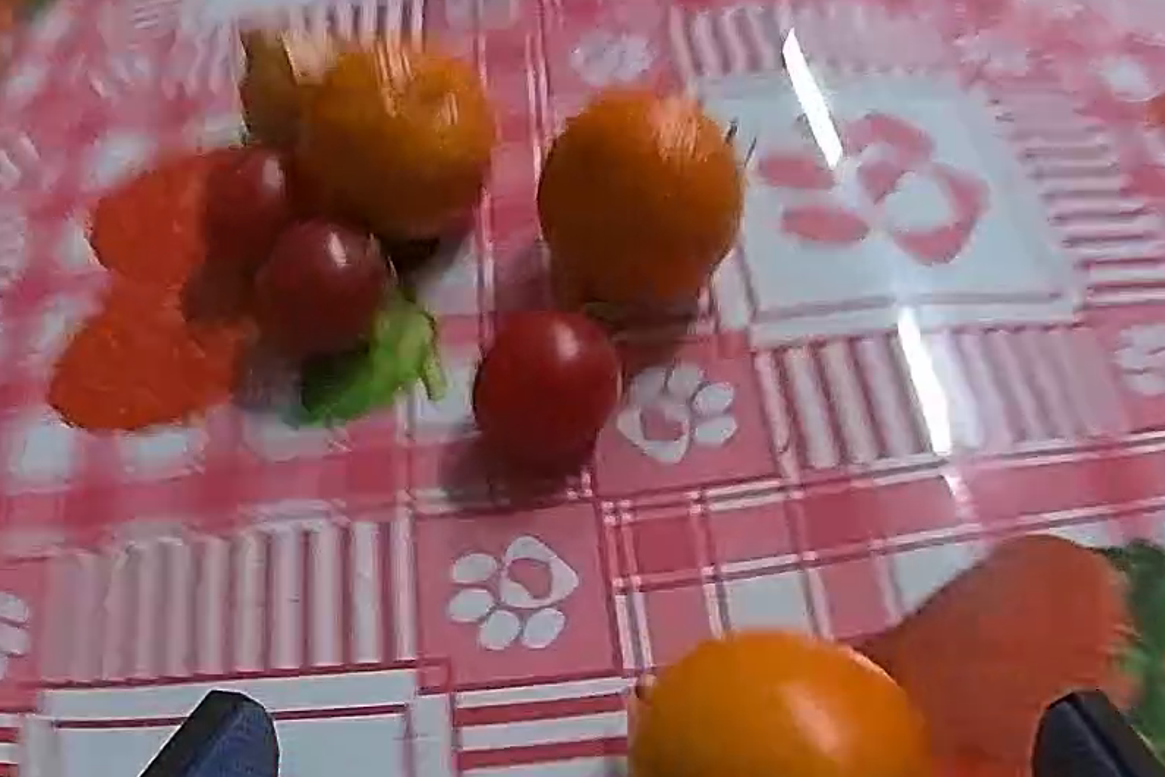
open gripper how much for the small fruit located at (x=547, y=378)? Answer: 21 millimeters
